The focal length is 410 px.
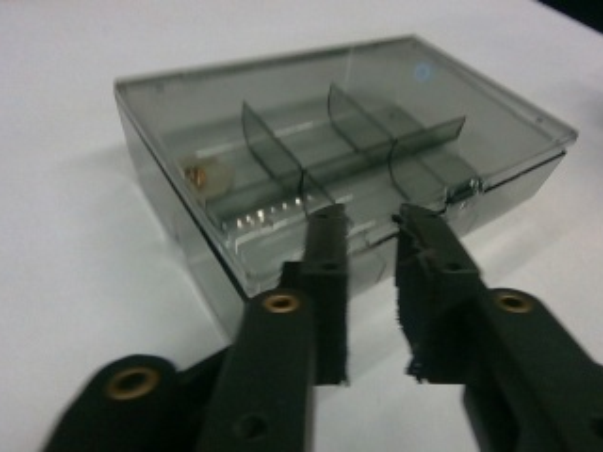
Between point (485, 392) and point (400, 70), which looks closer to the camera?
point (485, 392)

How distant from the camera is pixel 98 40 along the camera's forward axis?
0.293 meters

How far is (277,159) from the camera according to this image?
0.683 ft

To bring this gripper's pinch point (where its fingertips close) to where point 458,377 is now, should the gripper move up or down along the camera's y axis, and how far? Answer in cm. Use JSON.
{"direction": "down", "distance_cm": 2.2}

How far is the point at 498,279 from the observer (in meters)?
0.194

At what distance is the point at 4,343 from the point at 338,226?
0.429ft

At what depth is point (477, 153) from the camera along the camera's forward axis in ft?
0.799

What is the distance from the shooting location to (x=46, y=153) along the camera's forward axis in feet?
0.701

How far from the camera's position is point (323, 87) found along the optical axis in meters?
0.244

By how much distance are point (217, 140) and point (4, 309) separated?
12.3cm

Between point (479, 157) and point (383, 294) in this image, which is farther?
point (479, 157)

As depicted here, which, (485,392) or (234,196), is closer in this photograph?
(485,392)

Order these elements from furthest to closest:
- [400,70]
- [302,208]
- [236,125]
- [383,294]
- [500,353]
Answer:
[400,70] → [236,125] → [302,208] → [383,294] → [500,353]

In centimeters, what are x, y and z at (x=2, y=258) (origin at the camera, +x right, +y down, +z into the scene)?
(-11.8, 1.3, 17.2)

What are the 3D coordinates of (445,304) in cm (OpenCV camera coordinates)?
(2.6, 1.4, 7.3)

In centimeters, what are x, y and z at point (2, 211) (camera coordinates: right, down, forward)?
(-12.9, -0.6, 18.7)

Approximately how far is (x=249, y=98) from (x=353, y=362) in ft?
0.472

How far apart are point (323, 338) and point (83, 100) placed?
232 mm

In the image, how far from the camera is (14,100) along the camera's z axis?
238 millimetres

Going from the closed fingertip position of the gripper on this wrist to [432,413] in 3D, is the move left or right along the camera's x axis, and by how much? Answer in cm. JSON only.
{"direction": "right", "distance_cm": 3.0}

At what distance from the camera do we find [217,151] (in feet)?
0.750

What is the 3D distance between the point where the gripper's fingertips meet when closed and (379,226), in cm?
2.2

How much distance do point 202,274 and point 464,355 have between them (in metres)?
0.111

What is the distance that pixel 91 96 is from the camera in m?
0.250

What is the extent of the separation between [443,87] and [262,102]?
11.2cm

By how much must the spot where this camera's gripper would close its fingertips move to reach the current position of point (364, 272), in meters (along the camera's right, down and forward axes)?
(0.005, 0.010, 0.041)

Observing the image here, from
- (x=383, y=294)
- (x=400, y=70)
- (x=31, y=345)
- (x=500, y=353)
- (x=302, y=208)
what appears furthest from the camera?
(x=400, y=70)
